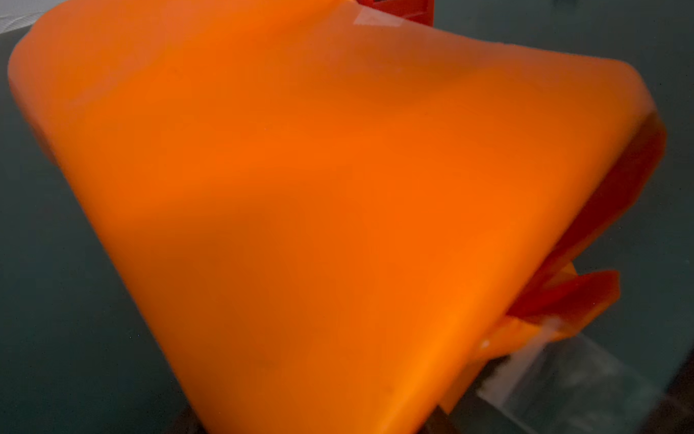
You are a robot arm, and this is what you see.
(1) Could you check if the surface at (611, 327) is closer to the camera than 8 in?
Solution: Yes
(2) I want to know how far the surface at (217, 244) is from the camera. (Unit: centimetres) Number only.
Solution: 7.0
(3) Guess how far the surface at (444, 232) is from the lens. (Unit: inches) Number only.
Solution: 2.8
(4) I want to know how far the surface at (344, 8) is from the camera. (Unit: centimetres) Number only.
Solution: 13.8
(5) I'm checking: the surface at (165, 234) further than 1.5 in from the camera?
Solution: Yes
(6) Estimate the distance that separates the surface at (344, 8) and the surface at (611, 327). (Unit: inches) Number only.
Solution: 6.2
